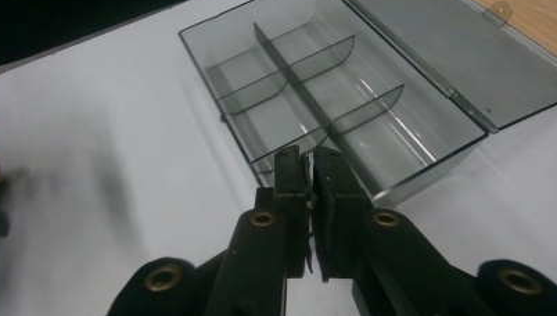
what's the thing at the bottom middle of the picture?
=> a black robot gripper
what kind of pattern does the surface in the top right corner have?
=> wood grain
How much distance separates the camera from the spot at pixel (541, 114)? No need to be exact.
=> 21 cm.
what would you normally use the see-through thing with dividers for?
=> it's for storing and sorting small items.
